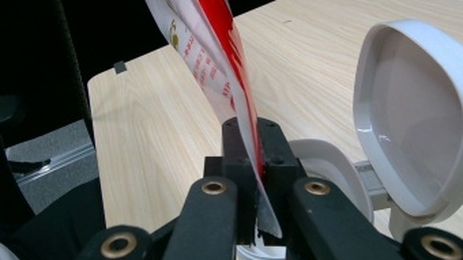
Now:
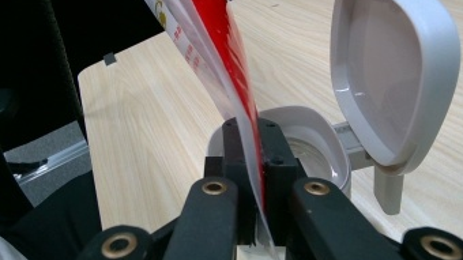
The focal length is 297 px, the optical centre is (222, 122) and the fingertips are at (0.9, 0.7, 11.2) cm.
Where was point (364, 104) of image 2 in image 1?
[388, 147]
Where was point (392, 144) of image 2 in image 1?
[420, 193]
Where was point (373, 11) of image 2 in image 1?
[402, 54]
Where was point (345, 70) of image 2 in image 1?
[368, 108]
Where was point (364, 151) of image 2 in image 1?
[386, 194]
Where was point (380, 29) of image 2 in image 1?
[410, 74]
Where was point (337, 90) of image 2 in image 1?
[358, 129]
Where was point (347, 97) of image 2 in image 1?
[370, 138]
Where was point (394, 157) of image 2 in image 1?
[423, 209]
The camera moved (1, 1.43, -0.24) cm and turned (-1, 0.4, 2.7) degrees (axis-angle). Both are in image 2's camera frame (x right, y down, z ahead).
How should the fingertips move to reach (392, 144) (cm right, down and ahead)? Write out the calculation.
In image 1: (420, 193)
Lens distortion: small
Corrected for the turn = (420, 193) rotated by (1, -0.4, -2.7) degrees = (419, 178)
Shift in y = 178 - 144 = 34 px
Pixels from centre = 178 - 122 = 56 px
Depth = (focal length * move down - pixels from centre * move ahead) / shift = (297 * 1.43 - 56 * (-0.24)) / 34 = (424.71 - (-13.44)) / 34 = 438.15 / 34 = 12.9 cm
Right of the camera = (x - centre x) * depth / focal length = (392 - 222) * 12.9 / 297 = 7.4 cm
Down from the camera = (y - centre y) * depth / focal length = (144 - 122) * 12.9 / 297 = 1.0 cm
From the fingertips = (right, down, depth) - fingertips = (7.4, 1.0, 12.9) - (0.9, 0.7, 11.2) = (6.5, 0.3, 1.7) cm
Between the fingers? no
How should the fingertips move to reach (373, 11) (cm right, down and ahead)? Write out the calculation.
In image 1: (402, 54)
Lens distortion: small
Corrected for the turn = (402, 54) rotated by (1, -0.4, -2.7) degrees = (396, 40)
Shift in y = 40 - 11 = 29 px
Pixels from centre = 40 - 122 = -82 px
Depth = (focal length * move down - pixels from centre * move ahead) / shift = (297 * 1.43 - (-82) * (-0.24)) / 29 = (424.71 - 19.68) / 29 = 405.03 / 29 = 14.0 cm
Right of the camera = (x - centre x) * depth / focal length = (373 - 222) * 14.0 / 297 = 7.1 cm
Down from the camera = (y - centre y) * depth / focal length = (11 - 122) * 14.0 / 297 = -5.2 cm
From the fingertips = (right, down, depth) - fingertips = (7.1, -5.2, 14.0) - (0.9, 0.7, 11.2) = (6.2, -5.9, 2.8) cm
Between the fingers? no
